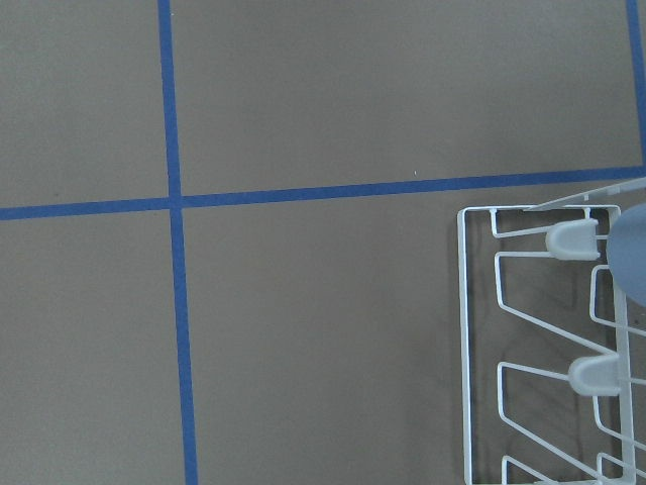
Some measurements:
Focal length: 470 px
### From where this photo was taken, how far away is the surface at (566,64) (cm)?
Somewhere near 40.3 centimetres.

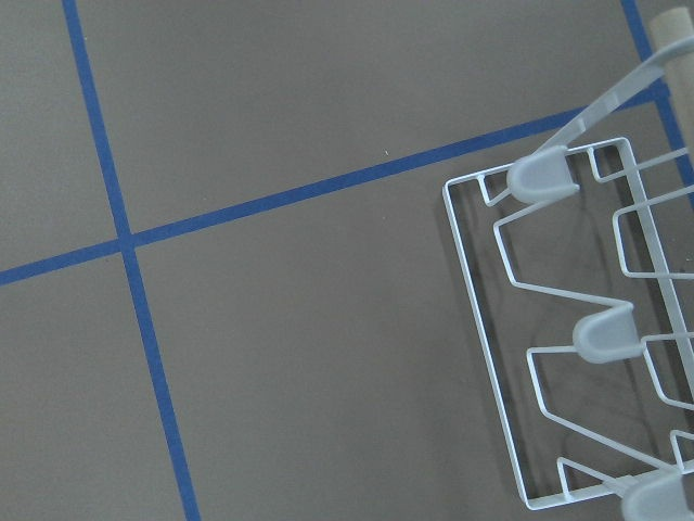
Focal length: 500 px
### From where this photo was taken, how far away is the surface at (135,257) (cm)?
Somewhere near 37.3 centimetres.

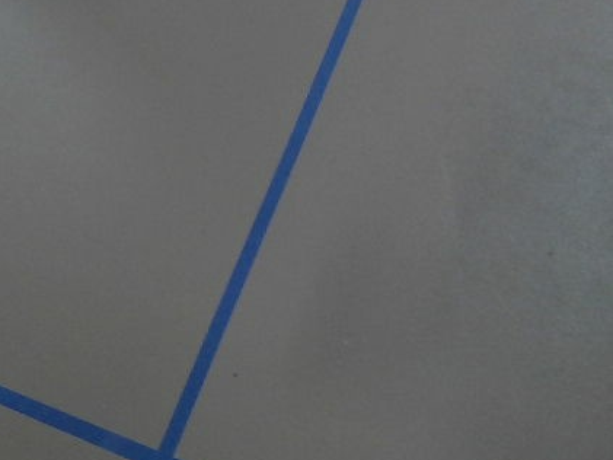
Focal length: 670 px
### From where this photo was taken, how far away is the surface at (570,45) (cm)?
Somewhere near 39.7 centimetres.

